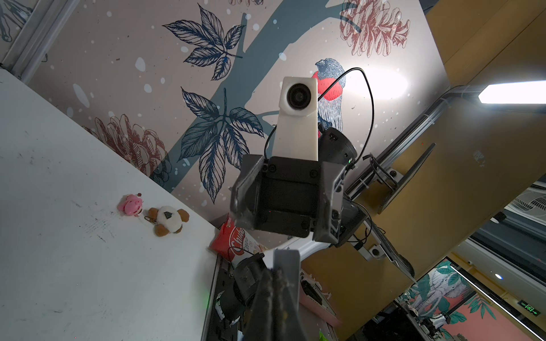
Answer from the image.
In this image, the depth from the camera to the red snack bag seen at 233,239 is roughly 62 cm.
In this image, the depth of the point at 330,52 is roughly 59 cm.
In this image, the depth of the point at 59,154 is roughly 43 cm.
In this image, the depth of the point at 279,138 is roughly 20 cm.
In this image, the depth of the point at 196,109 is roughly 60 cm.
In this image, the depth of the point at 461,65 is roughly 80 cm.
